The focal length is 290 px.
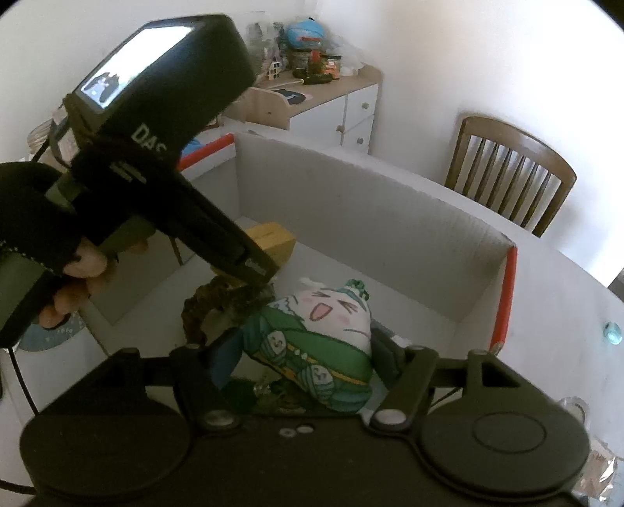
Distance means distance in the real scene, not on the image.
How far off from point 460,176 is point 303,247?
840 mm

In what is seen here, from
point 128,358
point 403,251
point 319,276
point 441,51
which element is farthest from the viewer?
point 441,51

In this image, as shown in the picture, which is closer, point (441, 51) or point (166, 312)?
point (166, 312)

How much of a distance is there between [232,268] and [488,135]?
94.3cm

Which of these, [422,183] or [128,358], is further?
[422,183]

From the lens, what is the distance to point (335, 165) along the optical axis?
231 mm

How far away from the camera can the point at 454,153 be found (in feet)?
2.668

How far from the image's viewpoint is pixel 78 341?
214 millimetres

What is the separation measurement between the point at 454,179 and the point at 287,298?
954mm

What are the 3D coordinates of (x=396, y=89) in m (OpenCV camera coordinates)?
(0.323, -0.638, 0.874)

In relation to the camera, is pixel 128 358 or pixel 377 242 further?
pixel 377 242

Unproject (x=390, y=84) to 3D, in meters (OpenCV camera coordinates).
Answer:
(0.303, -0.660, 0.869)

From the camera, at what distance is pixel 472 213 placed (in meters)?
0.374

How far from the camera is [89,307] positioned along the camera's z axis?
238 mm

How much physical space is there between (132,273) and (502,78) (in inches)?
42.59

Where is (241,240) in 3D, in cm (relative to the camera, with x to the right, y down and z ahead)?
(-3.1, -1.2, 13.4)

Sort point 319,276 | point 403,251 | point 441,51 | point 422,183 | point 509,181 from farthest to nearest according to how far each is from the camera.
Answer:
point 509,181 → point 441,51 → point 422,183 → point 319,276 → point 403,251

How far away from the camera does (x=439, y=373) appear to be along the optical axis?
8.3cm

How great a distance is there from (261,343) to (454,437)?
0.321ft

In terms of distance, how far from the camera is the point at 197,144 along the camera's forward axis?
410mm

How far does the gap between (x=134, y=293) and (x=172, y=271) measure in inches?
1.89

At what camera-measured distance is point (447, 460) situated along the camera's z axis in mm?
40

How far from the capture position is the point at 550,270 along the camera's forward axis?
0.307 meters
